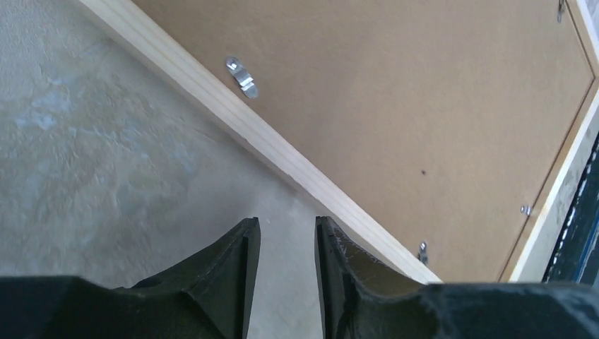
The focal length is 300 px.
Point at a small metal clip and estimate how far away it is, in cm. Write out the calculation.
Pixel: (236, 68)
Endpoints: (228, 56), (255, 97)
Size in pixels = sqrt((255 - 228)^2 + (97 - 56)^2) = 49 px
Actual size ≈ 2.4 cm
Distance = focal length * actual size / size in pixels = 300 * 2.4 / 49 = 14.7 cm
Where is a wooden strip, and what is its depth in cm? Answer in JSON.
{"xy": [131, 28], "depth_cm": 12.5}
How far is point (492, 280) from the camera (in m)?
0.293
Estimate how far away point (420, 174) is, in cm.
23.3
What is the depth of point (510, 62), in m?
0.279
